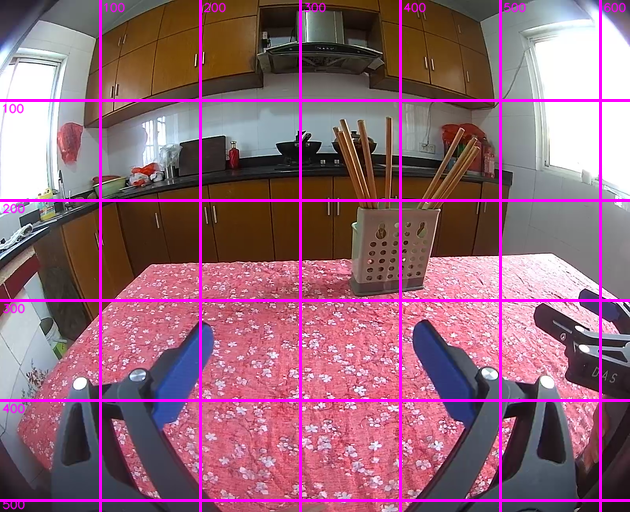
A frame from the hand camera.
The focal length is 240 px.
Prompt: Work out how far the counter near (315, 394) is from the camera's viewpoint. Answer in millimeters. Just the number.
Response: 213

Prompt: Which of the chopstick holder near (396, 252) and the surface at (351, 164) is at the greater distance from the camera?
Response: chopstick holder near (396, 252)

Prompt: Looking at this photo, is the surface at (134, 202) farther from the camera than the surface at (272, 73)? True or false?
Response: false

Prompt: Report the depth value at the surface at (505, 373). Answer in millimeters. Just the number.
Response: 196

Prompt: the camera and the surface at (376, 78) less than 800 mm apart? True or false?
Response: false

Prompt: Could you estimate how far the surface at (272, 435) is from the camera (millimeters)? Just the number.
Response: 168

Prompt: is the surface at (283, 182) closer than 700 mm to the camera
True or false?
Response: false

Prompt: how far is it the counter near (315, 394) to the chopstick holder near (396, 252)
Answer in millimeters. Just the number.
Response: 237

